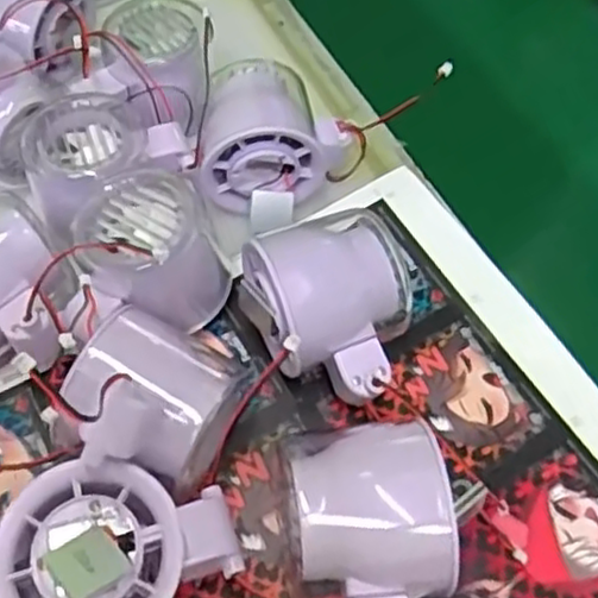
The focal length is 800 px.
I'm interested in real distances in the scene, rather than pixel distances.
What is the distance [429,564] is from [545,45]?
27.28 inches

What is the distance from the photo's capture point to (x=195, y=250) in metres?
0.329

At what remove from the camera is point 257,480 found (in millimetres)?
334

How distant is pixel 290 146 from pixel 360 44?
16.27 inches

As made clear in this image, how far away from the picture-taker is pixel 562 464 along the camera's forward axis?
0.348m

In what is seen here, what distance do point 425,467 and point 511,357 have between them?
0.100 m

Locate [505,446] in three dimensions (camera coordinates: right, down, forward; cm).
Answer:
(8.5, 5.9, 34.9)

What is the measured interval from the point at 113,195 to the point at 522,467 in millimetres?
203

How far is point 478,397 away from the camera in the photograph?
358 millimetres

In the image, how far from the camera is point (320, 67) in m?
0.483

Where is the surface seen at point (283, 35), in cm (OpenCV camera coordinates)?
(-1.0, -16.9, 49.4)

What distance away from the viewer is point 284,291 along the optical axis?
0.333m

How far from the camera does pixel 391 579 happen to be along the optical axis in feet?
0.944

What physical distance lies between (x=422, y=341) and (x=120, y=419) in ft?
0.498

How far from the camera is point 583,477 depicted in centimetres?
34.6

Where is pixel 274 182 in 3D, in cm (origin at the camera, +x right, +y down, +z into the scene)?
(-1.2, -5.8, 38.6)

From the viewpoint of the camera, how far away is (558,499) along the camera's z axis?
340mm

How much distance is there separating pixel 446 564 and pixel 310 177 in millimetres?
183
